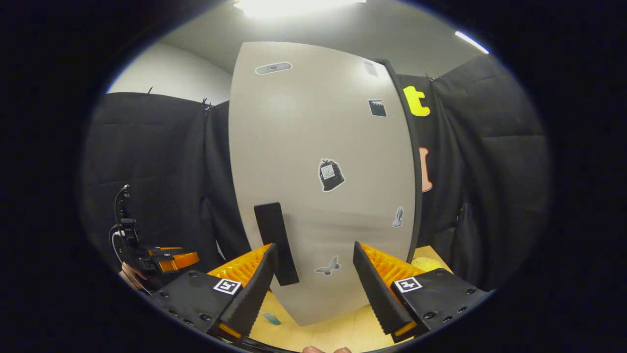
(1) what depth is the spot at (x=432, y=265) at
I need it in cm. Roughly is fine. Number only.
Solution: 42
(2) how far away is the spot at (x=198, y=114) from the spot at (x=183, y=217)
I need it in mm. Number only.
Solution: 788
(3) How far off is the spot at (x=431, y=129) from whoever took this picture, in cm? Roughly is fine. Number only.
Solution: 71
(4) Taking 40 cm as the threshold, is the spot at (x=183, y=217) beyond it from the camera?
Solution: Yes
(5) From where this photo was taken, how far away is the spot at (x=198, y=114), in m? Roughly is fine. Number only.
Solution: 0.79
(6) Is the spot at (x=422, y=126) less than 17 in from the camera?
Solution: No
